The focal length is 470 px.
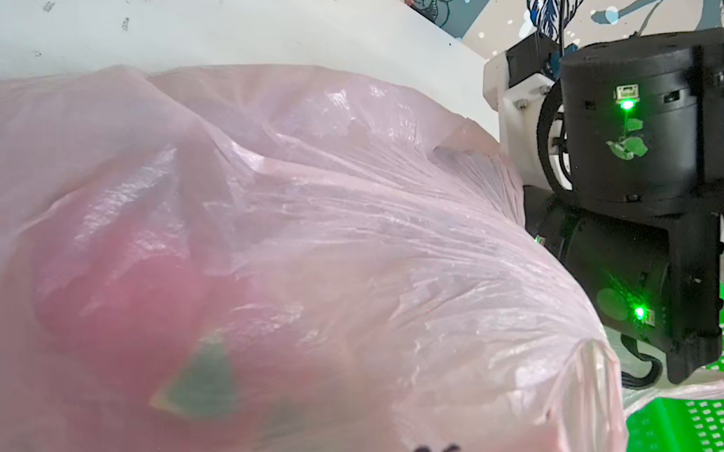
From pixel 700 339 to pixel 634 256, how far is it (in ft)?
0.13

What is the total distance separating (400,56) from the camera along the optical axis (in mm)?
520

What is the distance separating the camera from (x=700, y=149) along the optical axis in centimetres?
15.7

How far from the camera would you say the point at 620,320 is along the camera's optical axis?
19.0cm

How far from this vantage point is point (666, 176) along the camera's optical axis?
16.0 cm

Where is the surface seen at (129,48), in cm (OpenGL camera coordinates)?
(-14.9, 11.0, -33.2)

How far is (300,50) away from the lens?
0.43 m

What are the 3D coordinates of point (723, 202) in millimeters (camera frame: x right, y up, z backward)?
(134, 8, -157)

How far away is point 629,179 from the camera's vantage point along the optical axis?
0.17 metres

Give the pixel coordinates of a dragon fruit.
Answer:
[143,299]

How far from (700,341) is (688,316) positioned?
0.034 feet

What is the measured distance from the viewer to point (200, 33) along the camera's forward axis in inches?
14.63

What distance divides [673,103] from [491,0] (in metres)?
0.52

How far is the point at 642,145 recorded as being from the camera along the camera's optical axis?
6.26 inches

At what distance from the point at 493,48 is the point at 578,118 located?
1.778 ft
